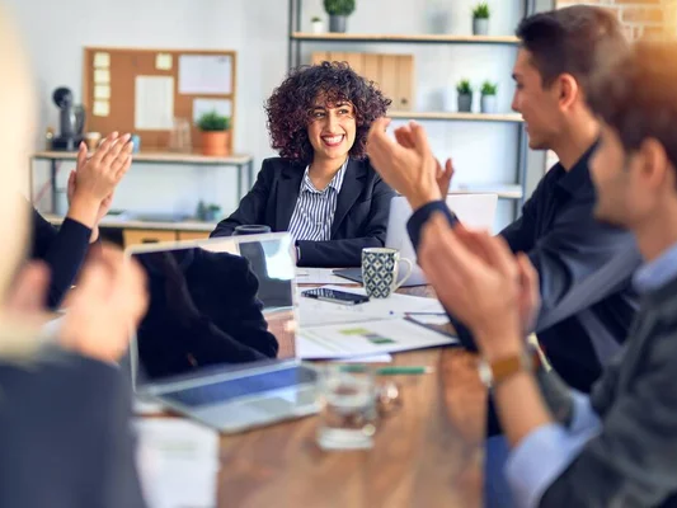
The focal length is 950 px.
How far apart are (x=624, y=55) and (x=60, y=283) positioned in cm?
133

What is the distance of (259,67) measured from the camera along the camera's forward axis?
5.06 meters

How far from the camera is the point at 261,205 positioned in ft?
10.5

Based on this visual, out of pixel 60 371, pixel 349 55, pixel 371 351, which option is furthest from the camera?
pixel 349 55

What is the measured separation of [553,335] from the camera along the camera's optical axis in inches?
70.0

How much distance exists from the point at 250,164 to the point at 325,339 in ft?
11.5

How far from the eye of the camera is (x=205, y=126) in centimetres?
488

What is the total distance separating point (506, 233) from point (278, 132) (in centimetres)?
131

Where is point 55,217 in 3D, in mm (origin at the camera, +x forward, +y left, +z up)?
(4964, 1480, 189)

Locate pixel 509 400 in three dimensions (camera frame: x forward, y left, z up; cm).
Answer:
(114, -21, -18)

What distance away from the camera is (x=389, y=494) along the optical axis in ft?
3.51

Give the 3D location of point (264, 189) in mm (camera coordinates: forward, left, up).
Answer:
(3226, 250, 217)

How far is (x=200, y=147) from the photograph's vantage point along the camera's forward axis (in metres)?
5.06

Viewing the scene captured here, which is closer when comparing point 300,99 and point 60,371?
point 60,371

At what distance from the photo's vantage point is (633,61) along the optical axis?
1134mm

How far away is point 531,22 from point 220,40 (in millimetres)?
3328

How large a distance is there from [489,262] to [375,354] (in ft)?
1.49

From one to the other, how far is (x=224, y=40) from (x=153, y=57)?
0.39 metres

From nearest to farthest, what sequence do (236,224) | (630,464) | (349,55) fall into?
(630,464) → (236,224) → (349,55)

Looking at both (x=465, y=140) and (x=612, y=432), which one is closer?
(x=612, y=432)

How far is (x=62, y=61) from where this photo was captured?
510 centimetres

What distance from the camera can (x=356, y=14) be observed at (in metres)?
5.02
